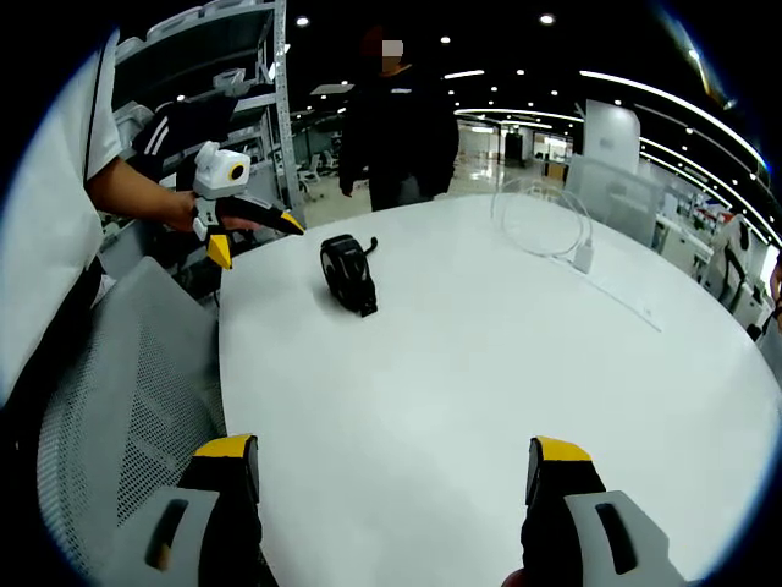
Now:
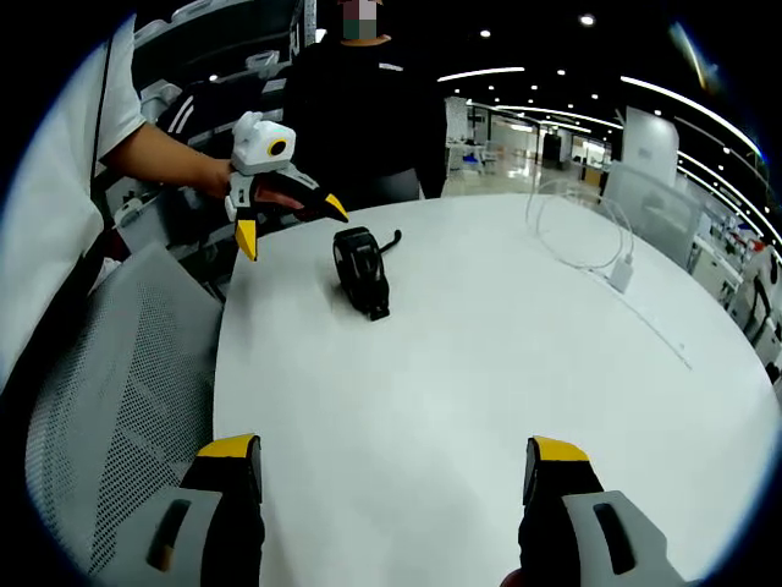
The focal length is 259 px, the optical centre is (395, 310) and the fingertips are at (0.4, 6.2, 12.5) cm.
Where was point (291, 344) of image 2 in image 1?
[284, 346]
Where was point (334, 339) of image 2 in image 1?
[325, 339]
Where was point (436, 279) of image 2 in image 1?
[416, 277]
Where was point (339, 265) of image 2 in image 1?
[327, 270]
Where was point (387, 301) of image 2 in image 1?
[374, 298]
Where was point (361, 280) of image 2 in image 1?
[350, 281]
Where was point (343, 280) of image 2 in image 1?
[331, 284]
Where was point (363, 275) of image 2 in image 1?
[352, 276]
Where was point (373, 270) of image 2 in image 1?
[360, 271]
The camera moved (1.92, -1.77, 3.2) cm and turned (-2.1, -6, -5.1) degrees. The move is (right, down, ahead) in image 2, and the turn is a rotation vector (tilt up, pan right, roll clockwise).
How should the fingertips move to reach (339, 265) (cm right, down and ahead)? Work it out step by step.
In image 1: (327, 270)
Lens distortion: small
Without the rotation = (327, 270) rotated by (2.1, 6, 5.1) degrees = (359, 257)
Parallax in x = 359 - 339 = 20 px
Pixels from centre = 359 - 395 = -36 px
Depth = (focal length * move right - pixels from centre * move ahead) / parallax = (259 * 1.92 - (-36) * 3.2) / 20 = (497.28 - (-115.2)) / 20 = 612.48 / 20 = 30.6 cm
Right of the camera ≈ -6.9 cm
Down from the camera ≈ -5.3 cm
Offset = (right, down, depth) - fingertips = (-6.9, -5.3, 30.6) - (0.4, 6.2, 12.5) = (-7.3, -11.5, 18.1) cm
Between the fingers? no
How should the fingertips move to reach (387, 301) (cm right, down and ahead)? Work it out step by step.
In image 1: (374, 298)
Lens distortion: small
Without the rotation = (374, 298) rotated by (2.1, 6, 5.1) degrees = (403, 288)
Parallax in x = 403 - 387 = 16 px
Pixels from centre = 403 - 395 = 8 px
Depth = (focal length * move right - pixels from centre * move ahead) / parallax = (259 * 1.92 - 8 * 3.2) / 16 = (497.28 - 25.6) / 16 = 471.68 / 16 = 29.5 cm
Right of the camera = (x - centre x) * depth / focal length = (387 - 395) * 29.5 / 259 = -0.9 cm
Down from the camera = (y - centre y) * depth / focal length = (301 - 310) * 29.5 / 259 = -1.0 cm
Offset = (right, down, depth) - fingertips = (-0.9, -1.0, 29.5) - (0.4, 6.2, 12.5) = (-1.3, -7.2, 17.0) cm
Between the fingers? no
